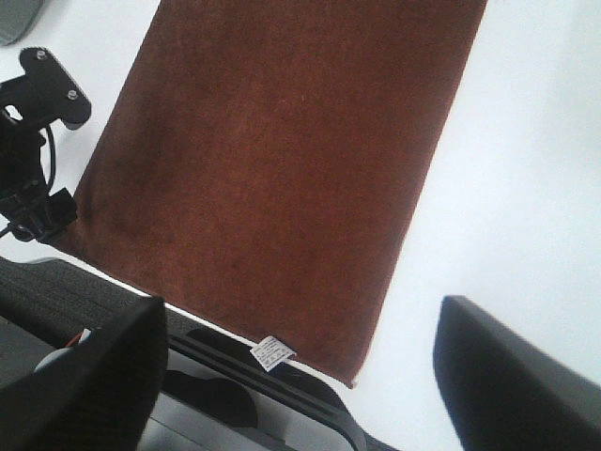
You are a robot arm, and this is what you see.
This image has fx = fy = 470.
(1) How far is the small white tag from me, looking through this camera, in cm? Roughly is fine.
Solution: 42 cm
(2) How far do you have to raise or lower the gripper, in its own frame, to point straight at the small white tag, in cm? Roughly is fine.
Solution: Down: 20 cm
(3) Checking alignment with the small white tag: does the arm go left or right?
Solution: Left
